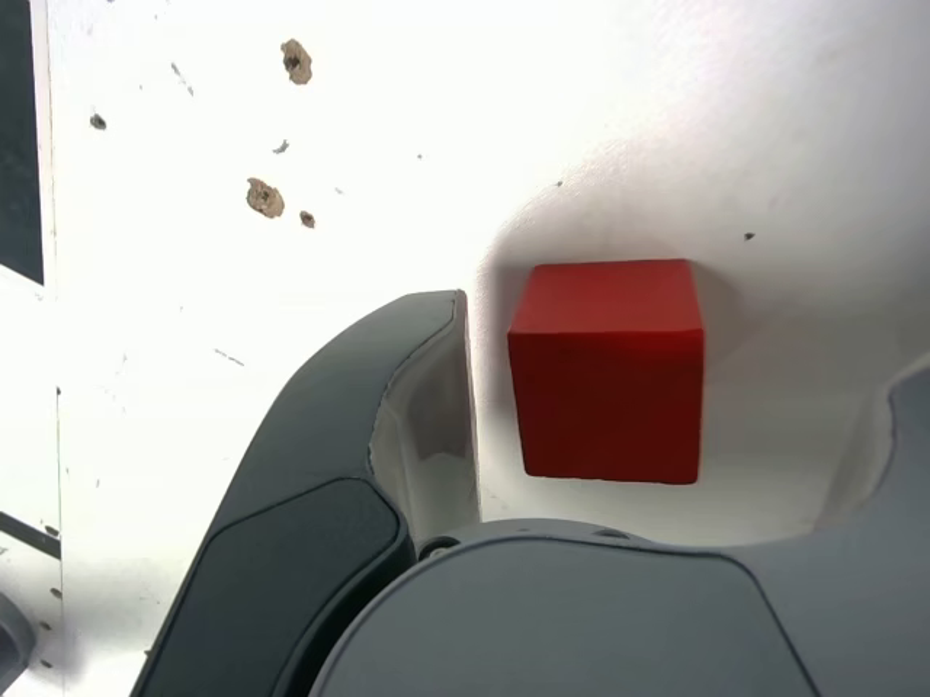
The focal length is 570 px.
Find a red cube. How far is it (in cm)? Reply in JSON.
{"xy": [606, 368], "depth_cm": 11.8}
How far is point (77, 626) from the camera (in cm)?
35.1
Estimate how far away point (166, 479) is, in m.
0.249
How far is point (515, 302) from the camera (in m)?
0.161
